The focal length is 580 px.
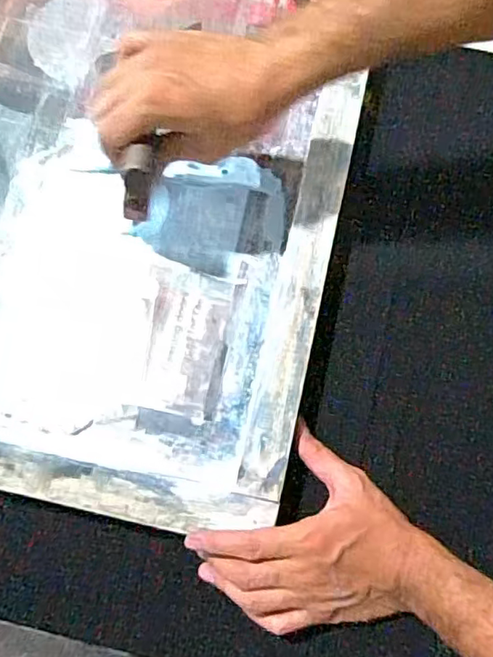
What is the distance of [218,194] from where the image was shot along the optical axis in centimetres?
50.7

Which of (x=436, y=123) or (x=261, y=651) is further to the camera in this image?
(x=436, y=123)

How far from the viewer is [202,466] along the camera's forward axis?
455mm

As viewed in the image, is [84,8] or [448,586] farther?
[84,8]

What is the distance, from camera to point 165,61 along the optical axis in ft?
1.239

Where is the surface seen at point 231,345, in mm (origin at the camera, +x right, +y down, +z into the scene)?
(-12, 15, 480)

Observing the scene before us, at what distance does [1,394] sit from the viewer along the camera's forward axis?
0.478m

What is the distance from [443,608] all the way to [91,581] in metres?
0.267

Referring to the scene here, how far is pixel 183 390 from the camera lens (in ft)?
1.545

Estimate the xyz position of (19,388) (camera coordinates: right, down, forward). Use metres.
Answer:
(-0.186, 0.050, 0.479)

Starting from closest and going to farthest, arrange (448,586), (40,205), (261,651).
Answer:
1. (448,586)
2. (261,651)
3. (40,205)

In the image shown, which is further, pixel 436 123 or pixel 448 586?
pixel 436 123

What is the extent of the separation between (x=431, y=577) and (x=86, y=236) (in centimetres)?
38.0

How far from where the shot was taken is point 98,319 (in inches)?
19.30

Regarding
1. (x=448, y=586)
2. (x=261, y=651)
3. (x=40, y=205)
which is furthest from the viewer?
(x=40, y=205)

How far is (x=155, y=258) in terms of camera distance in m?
0.496

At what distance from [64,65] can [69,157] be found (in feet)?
0.300

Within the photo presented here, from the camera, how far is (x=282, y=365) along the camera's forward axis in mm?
439

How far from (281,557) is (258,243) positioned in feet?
0.829

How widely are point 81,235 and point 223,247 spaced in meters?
0.123

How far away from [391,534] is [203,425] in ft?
0.541

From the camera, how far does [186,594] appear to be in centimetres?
46.2

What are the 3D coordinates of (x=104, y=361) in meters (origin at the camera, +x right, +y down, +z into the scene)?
(-0.116, 0.028, 0.482)
